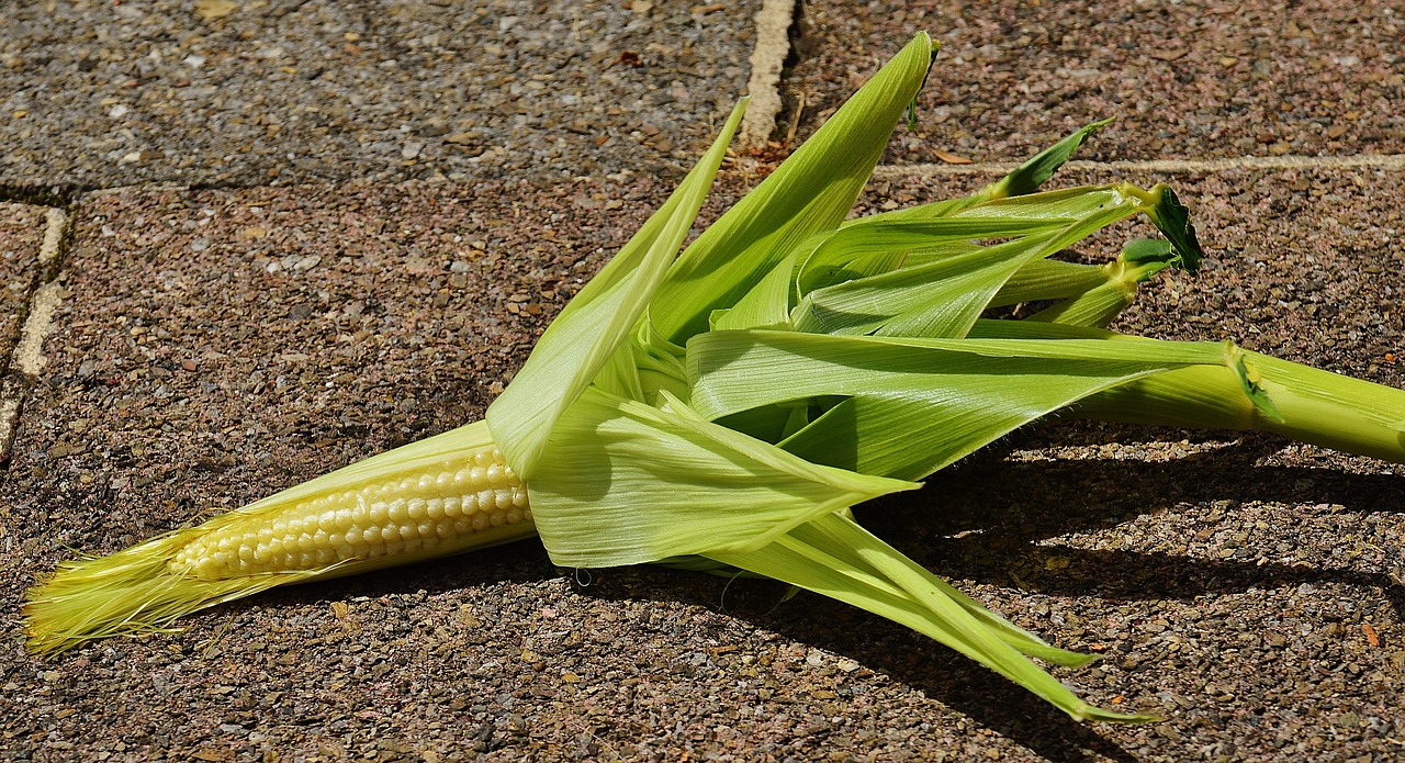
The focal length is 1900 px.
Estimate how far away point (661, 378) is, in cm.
58.4
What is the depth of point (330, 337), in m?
0.69
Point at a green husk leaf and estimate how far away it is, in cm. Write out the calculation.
Pixel: (912, 390)
Opposite edges: (693, 397), (1224, 360)
Size in pixels = sqrt((1224 - 693)^2 + (397 - 360)^2) = 532 px
True size: about 15.3 cm
Depth = focal length * true size / size in pixels = 1900 * 15.3 / 532 = 54.6 cm
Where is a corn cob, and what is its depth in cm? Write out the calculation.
Pixel: (294, 540)
Opposite edges: (29, 620), (513, 477)
Size in pixels = sqrt((513 - 29)^2 + (620 - 477)^2) = 505 px
True size: about 15.7 cm
Depth = focal length * true size / size in pixels = 1900 * 15.7 / 505 = 59.1 cm
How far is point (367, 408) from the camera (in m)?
0.66
